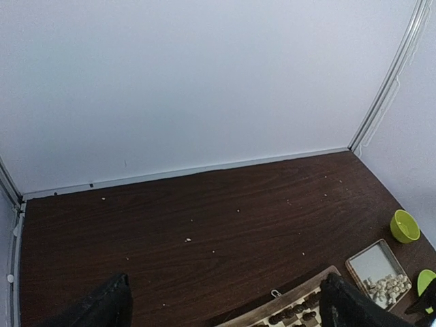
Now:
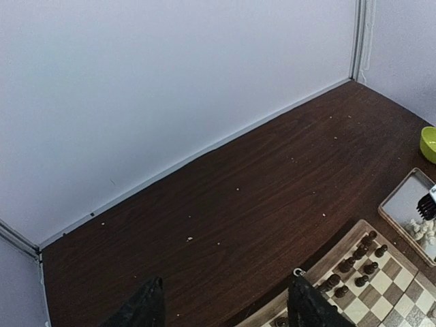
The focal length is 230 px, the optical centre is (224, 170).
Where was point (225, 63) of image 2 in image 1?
[264, 101]
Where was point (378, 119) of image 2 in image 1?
[362, 191]
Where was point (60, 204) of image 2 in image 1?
[66, 163]
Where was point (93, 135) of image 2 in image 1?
[132, 115]
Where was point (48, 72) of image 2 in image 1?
[123, 40]
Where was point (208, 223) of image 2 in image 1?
[207, 231]
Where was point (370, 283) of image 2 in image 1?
hidden
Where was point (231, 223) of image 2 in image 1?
[228, 237]
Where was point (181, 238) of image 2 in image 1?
[180, 237]
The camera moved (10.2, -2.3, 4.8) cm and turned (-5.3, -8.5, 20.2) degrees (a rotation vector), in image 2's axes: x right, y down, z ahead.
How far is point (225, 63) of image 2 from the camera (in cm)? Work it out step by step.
In image 1: (264, 101)
Lens distortion: too large to triangulate
Depth ≈ 46.6 cm
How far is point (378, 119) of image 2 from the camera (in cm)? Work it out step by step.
In image 1: (362, 191)
Lens distortion: too large to triangulate
Depth ≈ 54.3 cm
